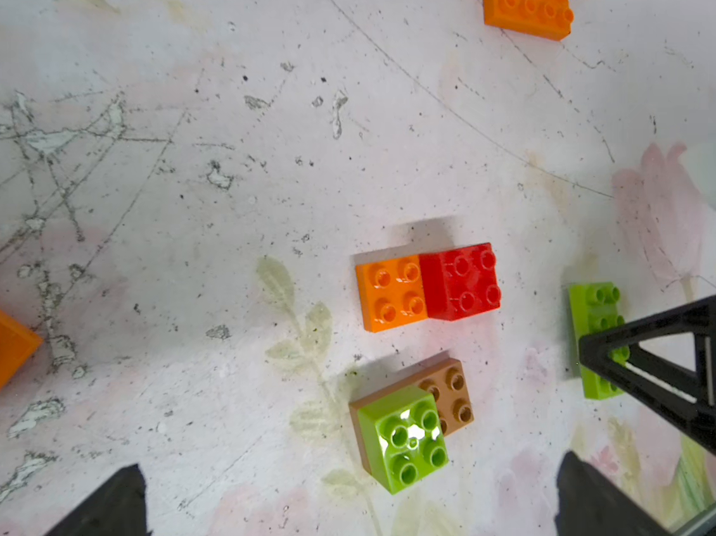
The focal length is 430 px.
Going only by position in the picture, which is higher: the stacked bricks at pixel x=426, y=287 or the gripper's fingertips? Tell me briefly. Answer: The stacked bricks at pixel x=426, y=287 is higher in the picture.
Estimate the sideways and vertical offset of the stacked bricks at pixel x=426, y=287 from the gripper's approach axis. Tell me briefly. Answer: Move 3.6 cm to the right and 2.6 cm down.
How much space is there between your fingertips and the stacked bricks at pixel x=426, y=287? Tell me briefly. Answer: It measures 13.1 cm.
